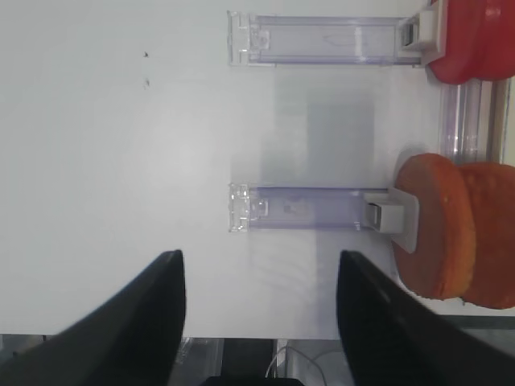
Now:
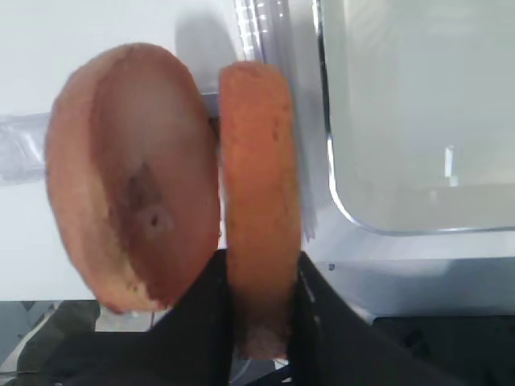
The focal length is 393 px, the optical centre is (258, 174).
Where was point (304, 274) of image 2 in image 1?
on the gripper
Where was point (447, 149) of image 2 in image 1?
out of view
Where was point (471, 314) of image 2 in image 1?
out of view
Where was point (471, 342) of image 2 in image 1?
out of view
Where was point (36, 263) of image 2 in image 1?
[233, 299]
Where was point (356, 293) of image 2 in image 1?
out of view
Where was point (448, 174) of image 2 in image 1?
out of view
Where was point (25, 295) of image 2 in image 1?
[205, 331]
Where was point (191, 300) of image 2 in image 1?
on the gripper
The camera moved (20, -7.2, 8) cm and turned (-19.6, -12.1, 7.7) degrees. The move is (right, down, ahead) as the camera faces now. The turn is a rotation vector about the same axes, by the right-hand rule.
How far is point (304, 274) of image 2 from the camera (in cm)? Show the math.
Match in image 1: it moves with the camera, so can't triangulate
Estimated depth ≈ 9.8 cm
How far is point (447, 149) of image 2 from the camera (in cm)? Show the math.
Match in image 1: out of view, so can't triangulate
Estimated depth ≈ 18.1 cm
